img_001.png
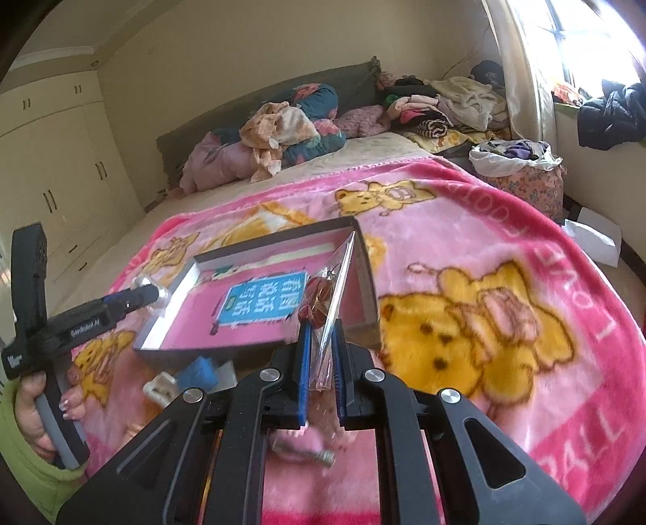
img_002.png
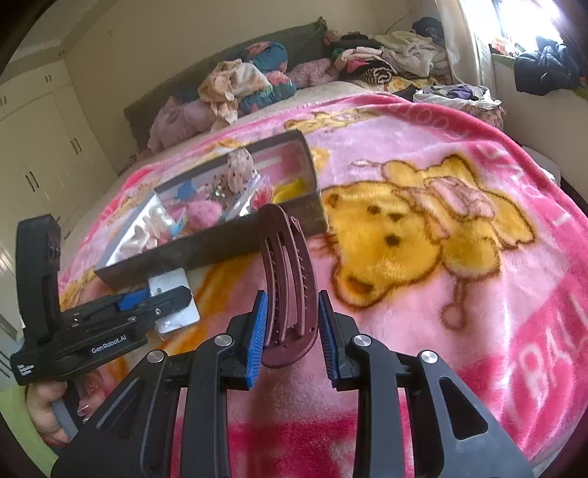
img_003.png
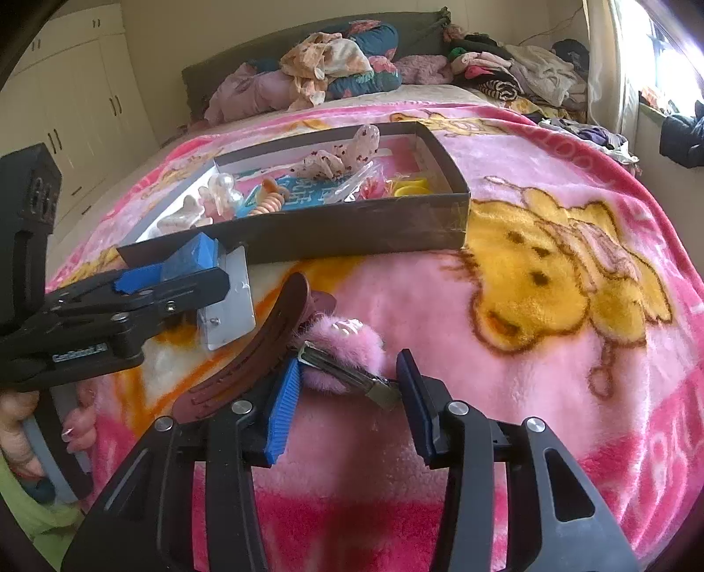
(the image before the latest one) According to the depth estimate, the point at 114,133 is 1861 mm from the camera.
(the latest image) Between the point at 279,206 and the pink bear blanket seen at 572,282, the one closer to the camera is the pink bear blanket seen at 572,282.
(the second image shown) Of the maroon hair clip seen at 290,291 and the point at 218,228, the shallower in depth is the maroon hair clip seen at 290,291.
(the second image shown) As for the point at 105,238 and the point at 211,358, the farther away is the point at 105,238.
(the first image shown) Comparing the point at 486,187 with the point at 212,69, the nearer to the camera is the point at 486,187.
